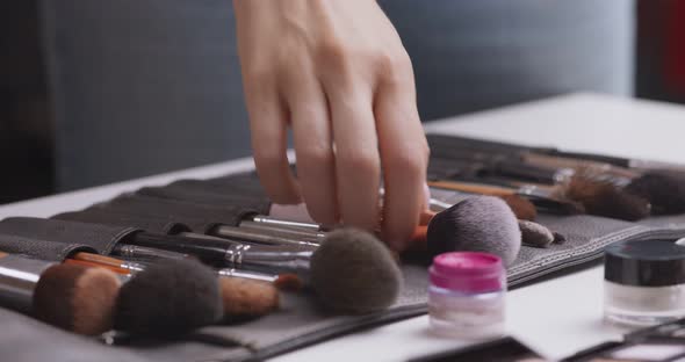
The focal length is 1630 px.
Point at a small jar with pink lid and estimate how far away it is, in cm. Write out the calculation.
Position in the image: (467, 296)
Opposite edges: (464, 252), (470, 338)
Size in pixels = sqrt((470 - 464)^2 + (338 - 252)^2) = 86 px
Actual size: about 3.2 cm
Distance = focal length * actual size / size in pixels = 1630 * 3.2 / 86 = 60.7 cm
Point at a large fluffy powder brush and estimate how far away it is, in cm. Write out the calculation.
Position in the image: (476, 229)
Opposite edges: (427, 229), (519, 230)
Size in pixels = sqrt((519 - 427)^2 + (230 - 229)^2) = 92 px
Actual size: about 3.8 cm
Distance = focal length * actual size / size in pixels = 1630 * 3.8 / 92 = 67.3 cm
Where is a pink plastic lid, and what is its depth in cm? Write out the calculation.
Position in the image: (468, 272)
Opposite edges: (428, 269), (503, 274)
Size in pixels = sqrt((503 - 428)^2 + (274 - 269)^2) = 75 px
Actual size: about 2.8 cm
Distance = focal length * actual size / size in pixels = 1630 * 2.8 / 75 = 60.9 cm
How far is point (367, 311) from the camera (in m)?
0.630
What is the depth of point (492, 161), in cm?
89.0
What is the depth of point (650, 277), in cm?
61.8
